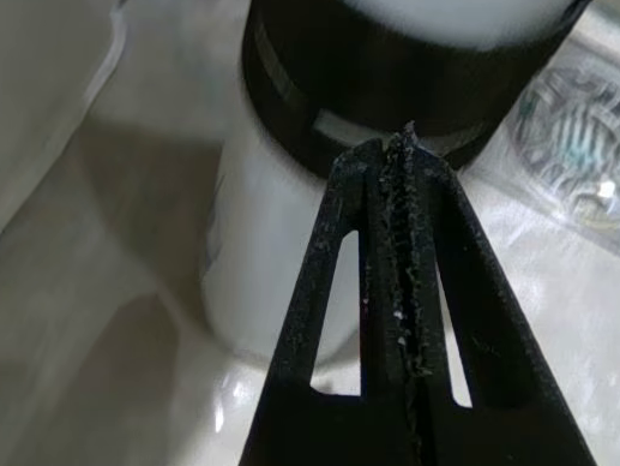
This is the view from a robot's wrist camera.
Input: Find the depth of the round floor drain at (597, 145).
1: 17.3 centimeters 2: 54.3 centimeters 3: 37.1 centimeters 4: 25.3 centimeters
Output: 3
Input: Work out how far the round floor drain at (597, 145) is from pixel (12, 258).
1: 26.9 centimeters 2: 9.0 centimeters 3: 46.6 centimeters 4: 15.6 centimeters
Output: 1
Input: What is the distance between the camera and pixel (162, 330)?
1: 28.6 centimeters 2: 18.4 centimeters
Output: 1
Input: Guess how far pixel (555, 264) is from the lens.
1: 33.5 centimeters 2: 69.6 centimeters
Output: 1
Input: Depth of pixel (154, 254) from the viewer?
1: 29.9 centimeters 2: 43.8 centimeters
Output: 1
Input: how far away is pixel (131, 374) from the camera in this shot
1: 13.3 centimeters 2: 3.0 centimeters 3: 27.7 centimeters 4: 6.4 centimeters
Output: 3
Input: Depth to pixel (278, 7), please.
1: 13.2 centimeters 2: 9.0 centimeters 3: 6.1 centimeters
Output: 1
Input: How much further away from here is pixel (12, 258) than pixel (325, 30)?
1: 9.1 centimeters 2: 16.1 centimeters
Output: 2
